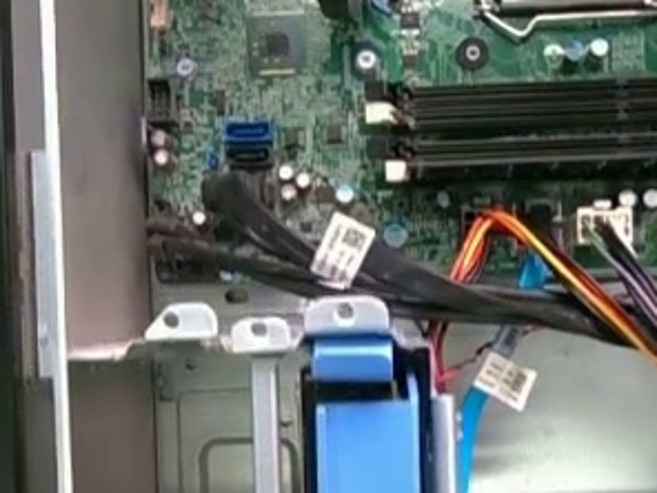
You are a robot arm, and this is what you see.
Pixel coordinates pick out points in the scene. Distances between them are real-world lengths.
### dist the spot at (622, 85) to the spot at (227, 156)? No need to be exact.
6 inches

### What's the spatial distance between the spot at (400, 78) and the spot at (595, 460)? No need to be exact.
6 inches

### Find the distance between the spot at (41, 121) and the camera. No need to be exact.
7 inches

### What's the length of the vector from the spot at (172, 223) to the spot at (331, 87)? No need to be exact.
3 inches

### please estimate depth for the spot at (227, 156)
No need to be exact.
13 inches

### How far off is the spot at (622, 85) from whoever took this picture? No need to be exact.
12 inches

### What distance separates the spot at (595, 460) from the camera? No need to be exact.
13 inches

